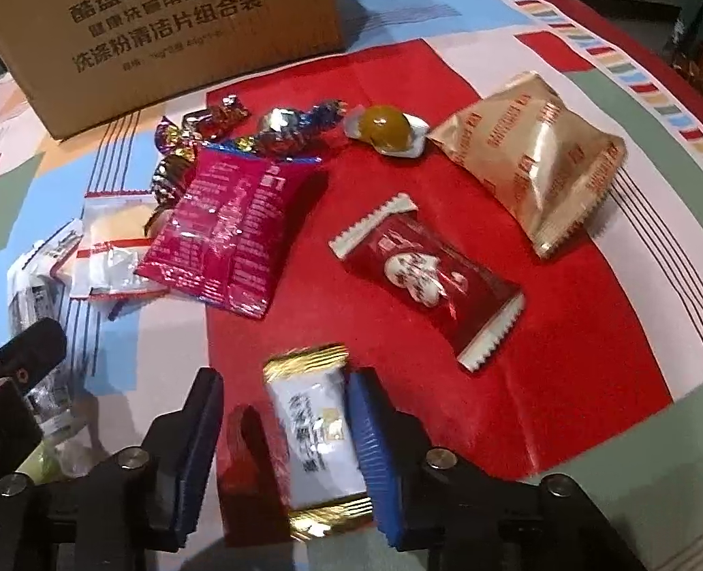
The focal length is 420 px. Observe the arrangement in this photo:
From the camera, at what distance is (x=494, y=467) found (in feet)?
0.37

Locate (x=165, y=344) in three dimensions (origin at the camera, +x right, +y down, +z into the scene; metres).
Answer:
(-0.070, 0.023, 0.148)

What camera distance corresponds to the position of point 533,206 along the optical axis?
0.14 meters

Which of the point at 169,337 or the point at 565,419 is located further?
the point at 169,337

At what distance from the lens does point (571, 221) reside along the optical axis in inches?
5.61

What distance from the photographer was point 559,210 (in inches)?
5.61

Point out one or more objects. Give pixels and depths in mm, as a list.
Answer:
- pink packet (229,229): 151 mm
- red packet (430,281): 131 mm
- yellow candy (389,127): 184 mm
- gold bag (532,155): 141 mm

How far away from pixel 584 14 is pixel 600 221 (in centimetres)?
25.4

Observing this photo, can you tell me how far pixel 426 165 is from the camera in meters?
0.18

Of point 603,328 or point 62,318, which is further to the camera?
point 62,318

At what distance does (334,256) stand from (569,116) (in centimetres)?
10.9

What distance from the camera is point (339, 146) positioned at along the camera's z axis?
0.653 feet

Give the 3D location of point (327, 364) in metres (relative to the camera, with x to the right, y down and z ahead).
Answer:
(-0.007, 0.022, 0.118)

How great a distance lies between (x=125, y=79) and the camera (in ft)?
0.75

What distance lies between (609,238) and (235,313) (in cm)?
15.5

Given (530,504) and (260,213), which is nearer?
(530,504)

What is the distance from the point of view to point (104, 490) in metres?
0.06

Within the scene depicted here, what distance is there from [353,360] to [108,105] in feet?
0.82
